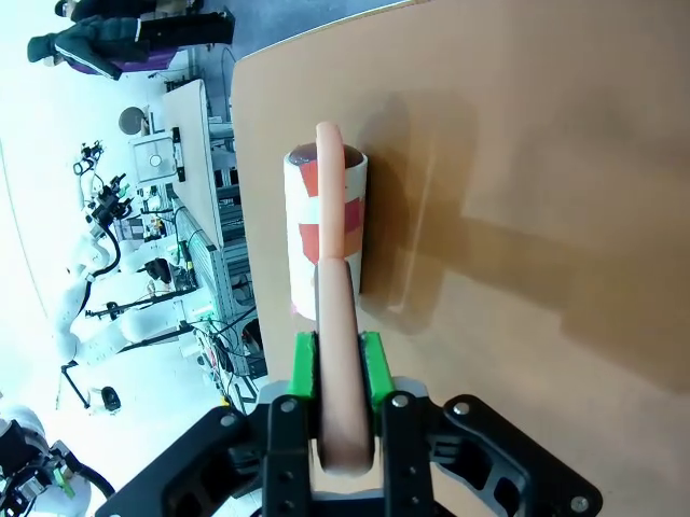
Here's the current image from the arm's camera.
**Question:** distance from camera to the spot at column 253, row 313? Answer in m.
**Answer:** Roughly 1.543 metres.

**Question:** distance from camera to the spot at column 152, row 26? Answer in m.
**Answer:** Roughly 2.347 metres.

**Question:** distance from camera to the spot at column 431, row 288? Answer in m.
**Answer:** Roughly 0.201 metres.

**Question:** distance from camera to the spot at column 150, row 379? Answer in m.
**Answer:** Roughly 3.632 metres.

